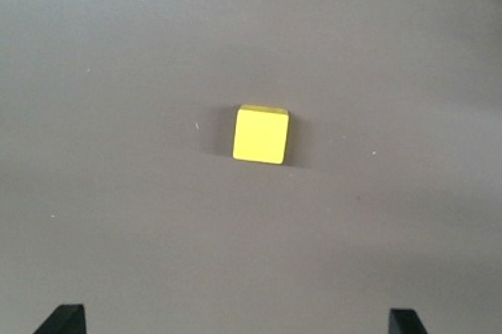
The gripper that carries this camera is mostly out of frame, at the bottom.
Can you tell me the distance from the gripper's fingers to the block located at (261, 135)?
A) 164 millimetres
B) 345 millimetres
B

